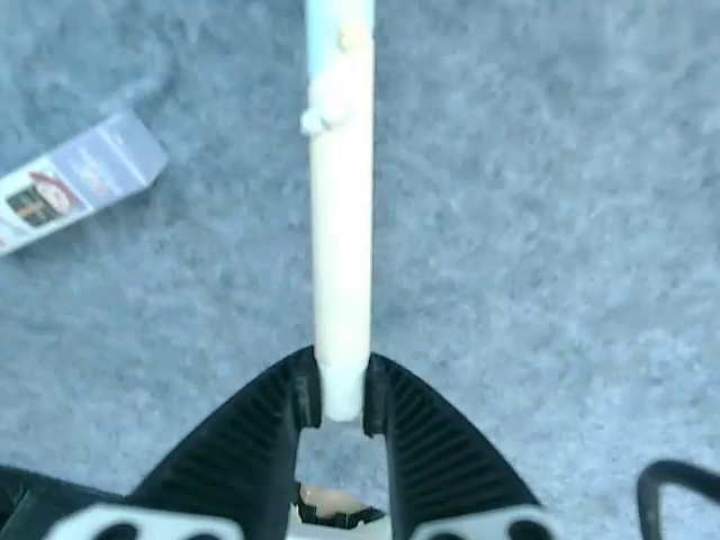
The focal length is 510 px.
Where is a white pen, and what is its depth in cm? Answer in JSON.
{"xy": [340, 215], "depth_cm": 10.5}
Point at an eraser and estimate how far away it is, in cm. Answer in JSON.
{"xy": [68, 186], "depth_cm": 11.8}
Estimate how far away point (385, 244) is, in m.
0.141
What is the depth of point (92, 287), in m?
0.156
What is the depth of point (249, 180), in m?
0.131
